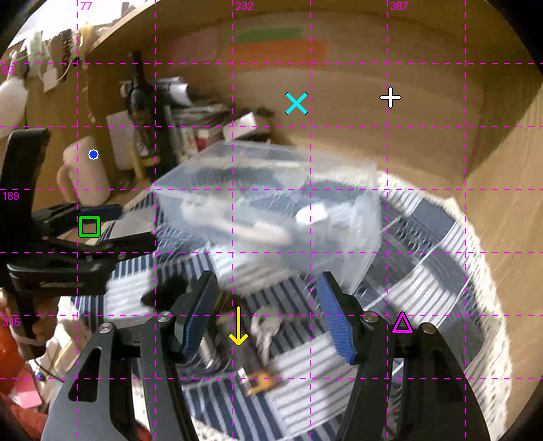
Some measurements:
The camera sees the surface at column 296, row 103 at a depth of 360 mm.
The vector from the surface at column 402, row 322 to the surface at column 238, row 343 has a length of 157 mm.
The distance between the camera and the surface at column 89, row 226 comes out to 296 mm.
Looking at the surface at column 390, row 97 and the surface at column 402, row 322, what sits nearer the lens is the surface at column 402, row 322.
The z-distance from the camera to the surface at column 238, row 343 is 154 mm.
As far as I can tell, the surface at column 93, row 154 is 304 mm from the camera.
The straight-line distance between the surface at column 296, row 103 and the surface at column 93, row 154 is 433 mm.
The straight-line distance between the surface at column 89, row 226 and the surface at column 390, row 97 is 607 mm.
